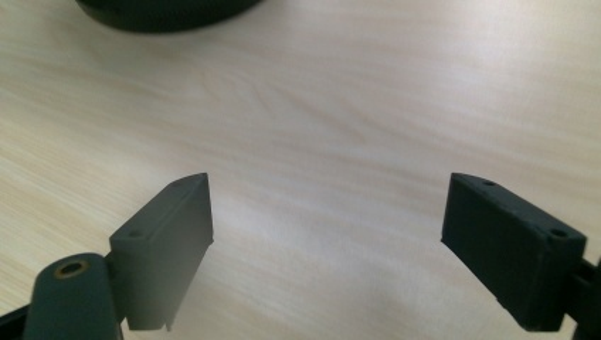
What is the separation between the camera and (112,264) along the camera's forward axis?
6.6 centimetres

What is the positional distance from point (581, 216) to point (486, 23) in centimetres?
15.4

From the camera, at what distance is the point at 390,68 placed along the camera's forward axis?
8.43 inches

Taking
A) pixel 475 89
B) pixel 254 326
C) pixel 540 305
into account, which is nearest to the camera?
pixel 540 305

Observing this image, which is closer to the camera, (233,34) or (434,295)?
(434,295)

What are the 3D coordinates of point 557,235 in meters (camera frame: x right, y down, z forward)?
(0.057, 0.014, 0.067)

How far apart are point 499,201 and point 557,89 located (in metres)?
0.180

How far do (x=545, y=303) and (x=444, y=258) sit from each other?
0.286ft

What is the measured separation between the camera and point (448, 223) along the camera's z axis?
101 millimetres

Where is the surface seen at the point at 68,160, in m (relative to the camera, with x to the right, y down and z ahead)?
(-0.140, -0.006, 0.185)

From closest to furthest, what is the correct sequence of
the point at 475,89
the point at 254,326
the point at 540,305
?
the point at 540,305, the point at 254,326, the point at 475,89

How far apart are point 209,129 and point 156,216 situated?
127 mm

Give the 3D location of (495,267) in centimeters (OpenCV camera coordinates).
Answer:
(5.1, 2.5, 8.0)

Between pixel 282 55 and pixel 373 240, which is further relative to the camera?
pixel 282 55

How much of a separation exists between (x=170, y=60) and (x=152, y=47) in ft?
0.075

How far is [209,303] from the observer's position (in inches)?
5.68

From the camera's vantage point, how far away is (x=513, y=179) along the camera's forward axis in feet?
0.568

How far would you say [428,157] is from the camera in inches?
7.09

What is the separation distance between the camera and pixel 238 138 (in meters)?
0.191

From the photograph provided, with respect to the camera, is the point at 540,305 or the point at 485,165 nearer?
the point at 540,305

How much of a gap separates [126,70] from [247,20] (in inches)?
3.88

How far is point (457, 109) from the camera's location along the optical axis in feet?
0.643

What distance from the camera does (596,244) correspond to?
0.156 meters
